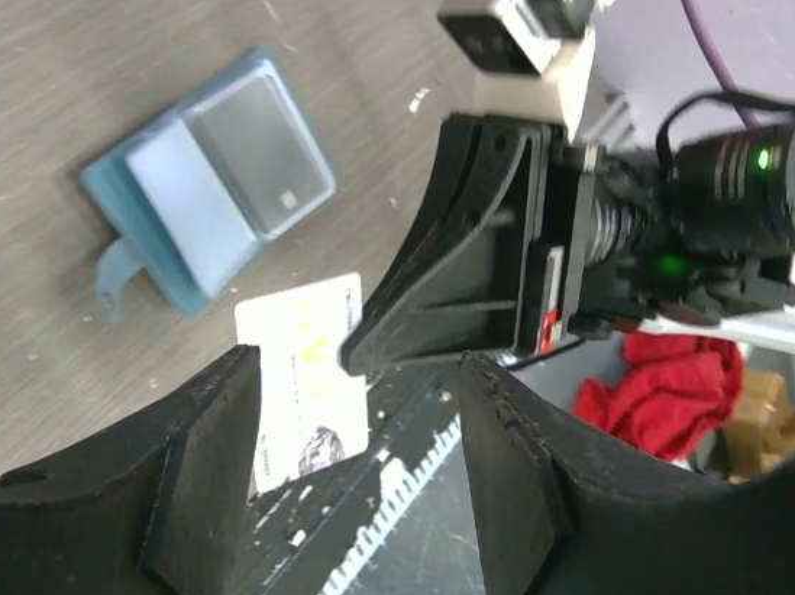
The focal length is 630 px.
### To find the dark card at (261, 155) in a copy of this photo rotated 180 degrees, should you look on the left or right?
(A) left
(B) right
(B) right

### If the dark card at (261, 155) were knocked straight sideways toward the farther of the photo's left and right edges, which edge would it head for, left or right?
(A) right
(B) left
(A) right

